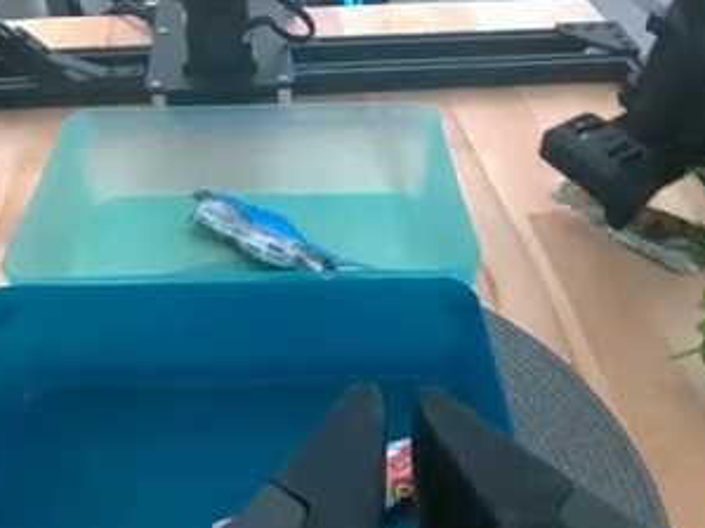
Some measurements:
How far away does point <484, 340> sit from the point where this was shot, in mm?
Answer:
368 mm
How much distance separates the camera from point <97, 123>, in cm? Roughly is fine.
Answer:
53 cm
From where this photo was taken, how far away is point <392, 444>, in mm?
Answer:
364 mm
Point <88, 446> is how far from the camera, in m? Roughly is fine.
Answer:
0.39 m
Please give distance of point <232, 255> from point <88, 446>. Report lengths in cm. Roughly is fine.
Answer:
17 cm
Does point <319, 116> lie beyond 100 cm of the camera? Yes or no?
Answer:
No
